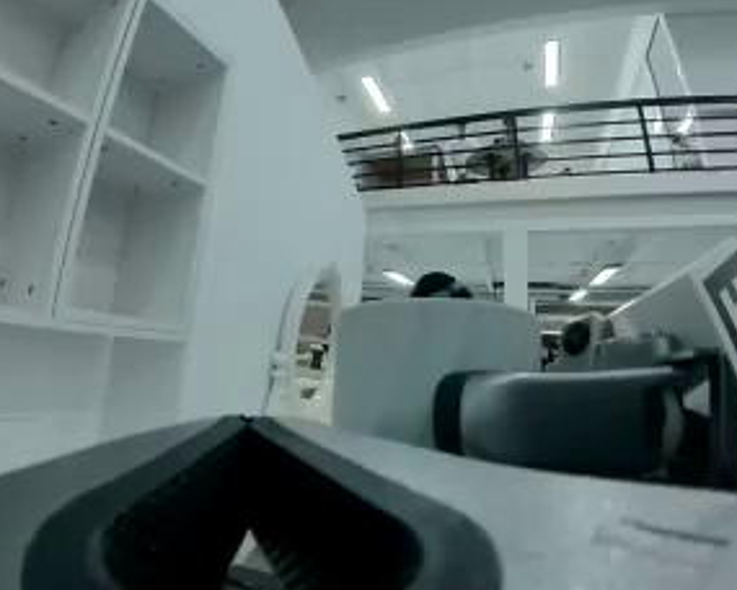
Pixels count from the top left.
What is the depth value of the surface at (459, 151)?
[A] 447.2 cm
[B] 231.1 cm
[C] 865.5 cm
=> A
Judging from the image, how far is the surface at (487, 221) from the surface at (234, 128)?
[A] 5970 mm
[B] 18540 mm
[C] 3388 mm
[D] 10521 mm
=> C
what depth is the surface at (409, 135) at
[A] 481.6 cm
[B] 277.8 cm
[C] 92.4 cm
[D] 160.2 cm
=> A
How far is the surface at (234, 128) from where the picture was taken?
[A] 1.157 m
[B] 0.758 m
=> A
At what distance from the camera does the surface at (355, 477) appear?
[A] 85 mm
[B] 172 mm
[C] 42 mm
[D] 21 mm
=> A
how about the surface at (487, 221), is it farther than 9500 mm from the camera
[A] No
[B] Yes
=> A
